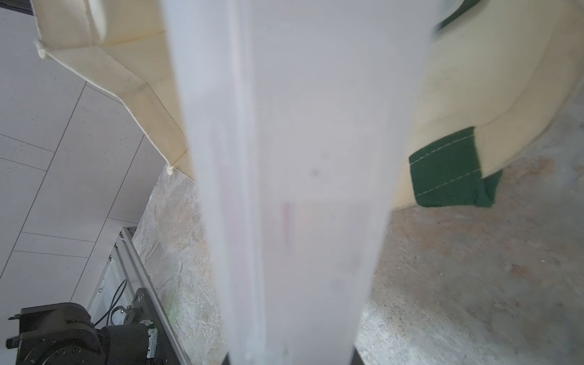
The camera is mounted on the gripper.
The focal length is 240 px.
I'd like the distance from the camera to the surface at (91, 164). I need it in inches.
20.5 inches.
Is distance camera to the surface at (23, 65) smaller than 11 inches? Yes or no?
No.
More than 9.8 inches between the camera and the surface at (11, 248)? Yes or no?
Yes.
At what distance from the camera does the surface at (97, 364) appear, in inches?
10.9 inches.
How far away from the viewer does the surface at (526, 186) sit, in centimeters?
15.2 centimeters.
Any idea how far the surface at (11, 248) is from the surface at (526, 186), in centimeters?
79.3 centimeters.
